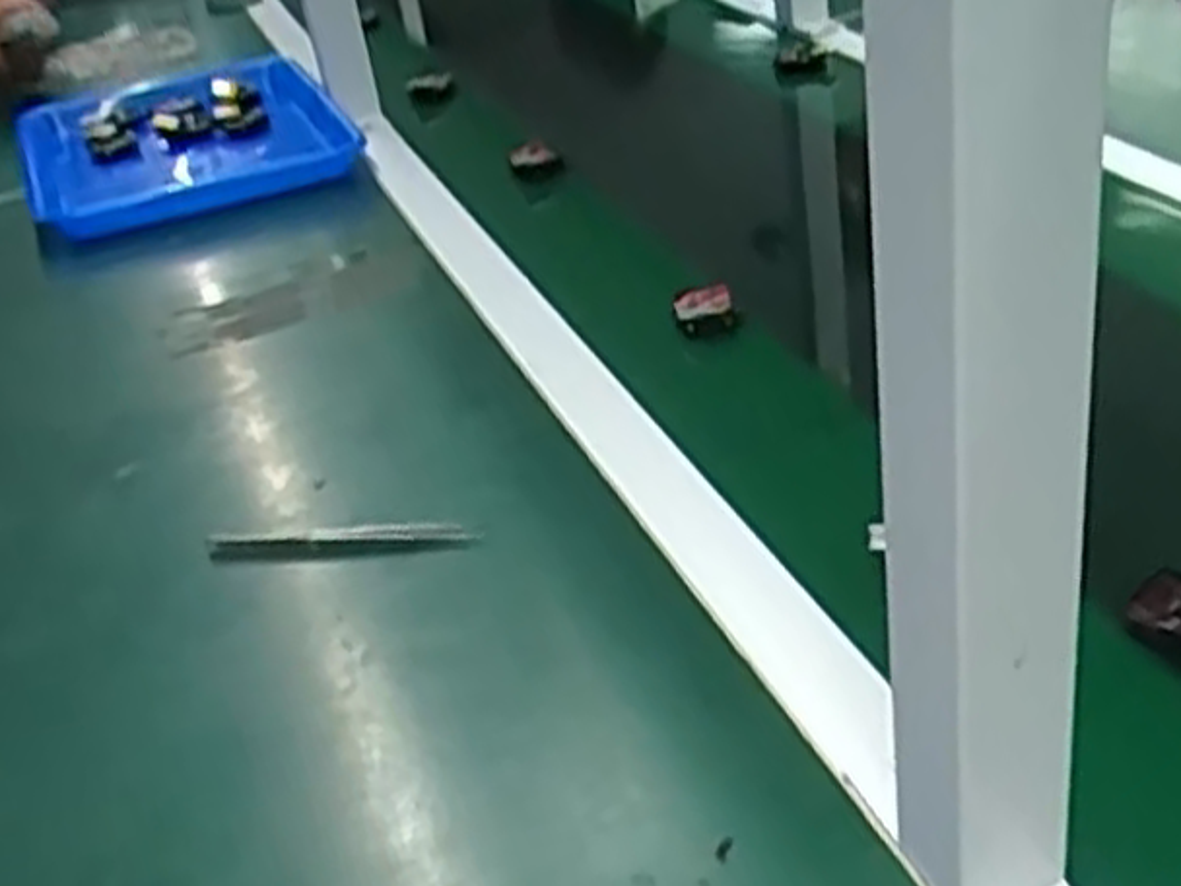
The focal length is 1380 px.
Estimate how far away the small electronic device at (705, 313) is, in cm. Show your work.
Opposite edges: (673, 316), (734, 305)
Actual size ≈ 3.7 cm
Size in pixels = √((734 − 673)² + (316 − 305)²) = 62 px
Distance = focal length × actual size / size in pixels = 1380 × 3.7 / 62 = 82.4 cm
